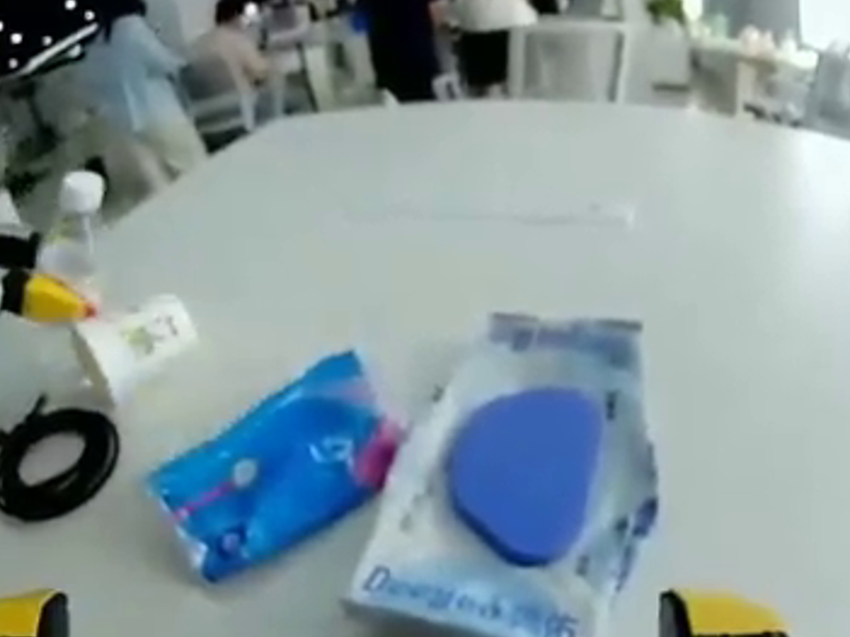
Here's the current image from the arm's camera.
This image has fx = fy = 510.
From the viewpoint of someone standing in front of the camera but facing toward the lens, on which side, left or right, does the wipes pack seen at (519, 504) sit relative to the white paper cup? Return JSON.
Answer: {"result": "left"}
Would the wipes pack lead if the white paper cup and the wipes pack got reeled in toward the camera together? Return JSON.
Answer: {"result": "yes"}
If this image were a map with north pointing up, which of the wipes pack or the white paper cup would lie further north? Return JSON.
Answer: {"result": "the white paper cup"}
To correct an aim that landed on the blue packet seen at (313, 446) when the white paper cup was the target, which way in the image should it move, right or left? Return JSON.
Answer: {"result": "left"}
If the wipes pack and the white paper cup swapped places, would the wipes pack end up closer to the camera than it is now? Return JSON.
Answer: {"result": "no"}
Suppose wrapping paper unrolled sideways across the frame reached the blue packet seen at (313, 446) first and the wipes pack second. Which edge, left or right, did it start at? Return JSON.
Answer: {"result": "left"}
